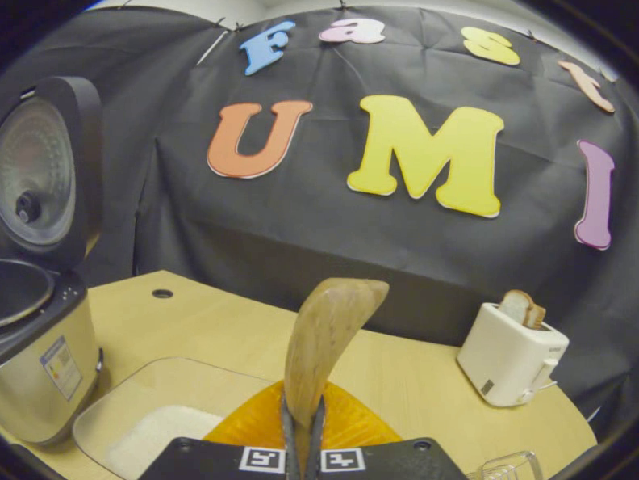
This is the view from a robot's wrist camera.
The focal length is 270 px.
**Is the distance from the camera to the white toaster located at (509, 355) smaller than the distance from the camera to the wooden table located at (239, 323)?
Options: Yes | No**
Yes

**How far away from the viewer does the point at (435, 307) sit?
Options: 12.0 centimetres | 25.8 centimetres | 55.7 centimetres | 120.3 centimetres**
55.7 centimetres

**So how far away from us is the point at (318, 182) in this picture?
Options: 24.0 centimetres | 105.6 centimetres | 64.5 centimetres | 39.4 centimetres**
64.5 centimetres

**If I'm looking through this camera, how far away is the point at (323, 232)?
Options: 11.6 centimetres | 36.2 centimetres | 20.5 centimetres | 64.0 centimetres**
64.0 centimetres

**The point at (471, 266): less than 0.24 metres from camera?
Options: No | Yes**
No

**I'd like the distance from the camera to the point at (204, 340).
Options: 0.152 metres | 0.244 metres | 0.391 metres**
0.391 metres

